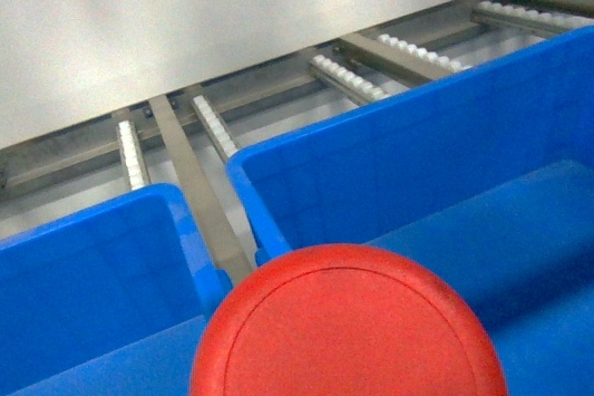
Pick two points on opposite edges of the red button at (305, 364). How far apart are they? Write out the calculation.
Physical span ≈ 4.8 cm
Edge pixels: (194, 364), (499, 364)
Span in pixels = 499 - 194 = 305 px
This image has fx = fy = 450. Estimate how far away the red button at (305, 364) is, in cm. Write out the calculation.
Depth = focal length × physical span / span in pixels = 450 × 4.8 / 305 = 7.1 cm
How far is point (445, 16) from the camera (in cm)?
109.4
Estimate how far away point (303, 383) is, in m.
0.069
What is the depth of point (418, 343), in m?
0.069
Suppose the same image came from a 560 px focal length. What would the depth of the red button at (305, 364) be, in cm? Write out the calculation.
Depth = focal length × physical span / span in pixels = 560 × 4.8 / 305 = 8.8 cm
